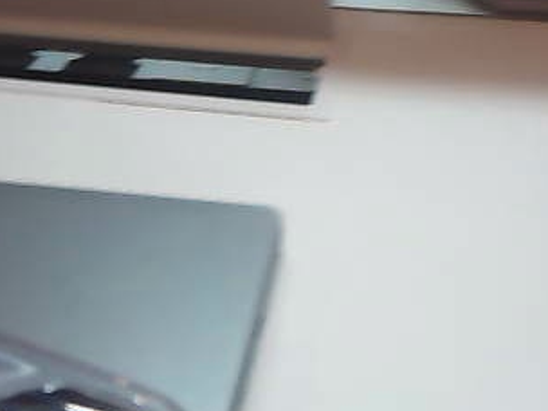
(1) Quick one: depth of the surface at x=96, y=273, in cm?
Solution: 33.6cm
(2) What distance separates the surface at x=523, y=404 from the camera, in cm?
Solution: 30.3cm
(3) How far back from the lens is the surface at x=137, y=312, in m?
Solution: 0.318m
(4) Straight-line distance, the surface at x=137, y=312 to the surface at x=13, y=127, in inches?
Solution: 7.8in
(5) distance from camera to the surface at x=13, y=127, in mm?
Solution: 469mm
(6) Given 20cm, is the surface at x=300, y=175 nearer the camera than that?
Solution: no
